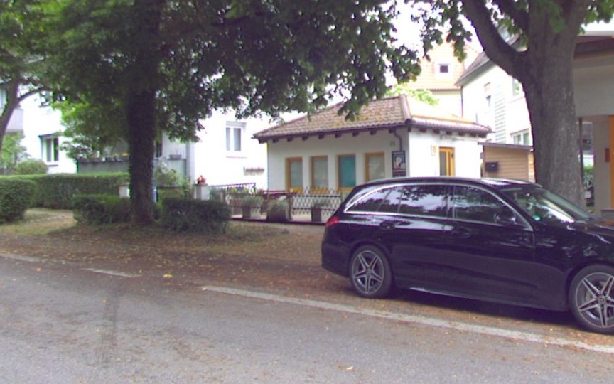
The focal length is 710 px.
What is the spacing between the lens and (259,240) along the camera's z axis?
52.3 ft

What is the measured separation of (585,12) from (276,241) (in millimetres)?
8411

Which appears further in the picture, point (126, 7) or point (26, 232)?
point (26, 232)

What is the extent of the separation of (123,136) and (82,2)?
660 cm

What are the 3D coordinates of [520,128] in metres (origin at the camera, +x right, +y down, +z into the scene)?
(9.03, -2.60, 29.17)

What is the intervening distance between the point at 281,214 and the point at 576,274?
46.2 ft

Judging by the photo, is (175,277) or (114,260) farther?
(114,260)

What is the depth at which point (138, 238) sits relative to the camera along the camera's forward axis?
1614cm

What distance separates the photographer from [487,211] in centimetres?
858

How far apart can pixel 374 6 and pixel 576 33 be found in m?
3.35

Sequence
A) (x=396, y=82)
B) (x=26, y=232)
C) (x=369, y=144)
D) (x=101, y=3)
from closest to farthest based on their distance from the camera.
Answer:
(x=101, y=3), (x=396, y=82), (x=26, y=232), (x=369, y=144)

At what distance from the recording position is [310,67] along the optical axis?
15856 mm

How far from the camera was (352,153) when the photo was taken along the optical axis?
22.3 metres

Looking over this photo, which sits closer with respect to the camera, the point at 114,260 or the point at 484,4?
the point at 484,4

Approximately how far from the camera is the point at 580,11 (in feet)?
31.0

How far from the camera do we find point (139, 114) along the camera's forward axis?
55.9 feet

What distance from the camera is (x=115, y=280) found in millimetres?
10490

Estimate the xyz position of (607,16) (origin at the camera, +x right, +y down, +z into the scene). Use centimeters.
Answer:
(435, -245, 979)

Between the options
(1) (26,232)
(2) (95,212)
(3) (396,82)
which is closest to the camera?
(3) (396,82)

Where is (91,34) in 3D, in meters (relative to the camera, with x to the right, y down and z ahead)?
(-3.55, -2.55, 12.02)

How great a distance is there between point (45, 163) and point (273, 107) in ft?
72.4

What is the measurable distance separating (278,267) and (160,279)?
2187 mm

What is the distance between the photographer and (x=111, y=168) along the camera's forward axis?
2807 cm
